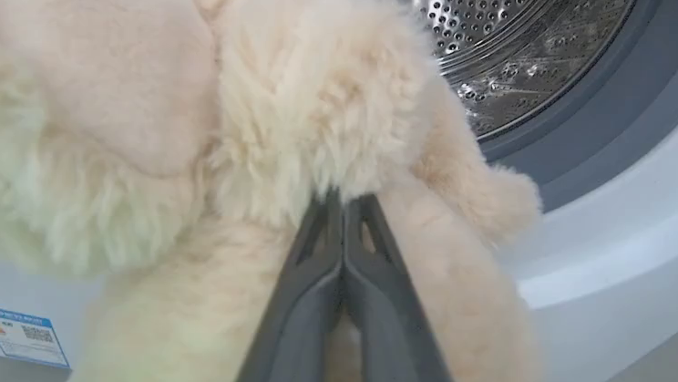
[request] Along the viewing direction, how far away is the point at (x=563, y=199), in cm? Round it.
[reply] 29 cm
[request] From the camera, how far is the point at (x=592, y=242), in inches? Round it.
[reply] 13 in
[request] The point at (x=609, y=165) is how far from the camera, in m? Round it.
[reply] 0.27 m
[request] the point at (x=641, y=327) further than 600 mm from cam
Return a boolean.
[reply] false
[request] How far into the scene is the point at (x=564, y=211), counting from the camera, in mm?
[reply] 307 mm
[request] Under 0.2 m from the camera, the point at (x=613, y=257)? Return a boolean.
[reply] false
